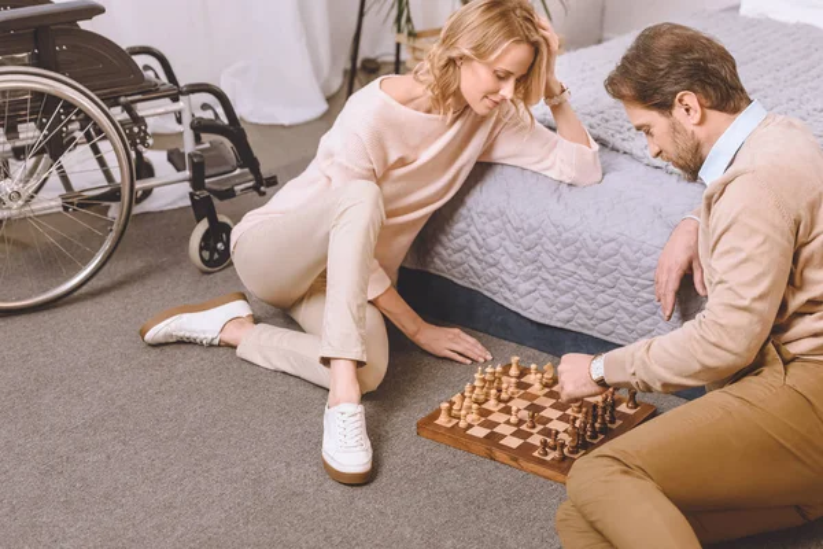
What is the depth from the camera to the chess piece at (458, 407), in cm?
191.4
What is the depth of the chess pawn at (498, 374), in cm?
200.0
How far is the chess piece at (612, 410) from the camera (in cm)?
184.1
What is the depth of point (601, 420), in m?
1.817
